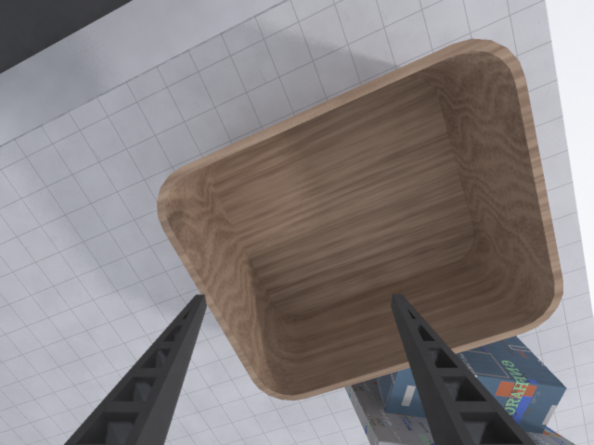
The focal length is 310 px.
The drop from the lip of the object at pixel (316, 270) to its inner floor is 9 cm.
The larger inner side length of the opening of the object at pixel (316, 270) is 20 cm.
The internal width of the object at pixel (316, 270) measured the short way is 17 cm.
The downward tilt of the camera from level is 72 deg.
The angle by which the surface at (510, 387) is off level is 0 deg.
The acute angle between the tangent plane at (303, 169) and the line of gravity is 90 deg.
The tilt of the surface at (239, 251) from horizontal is 90 deg.
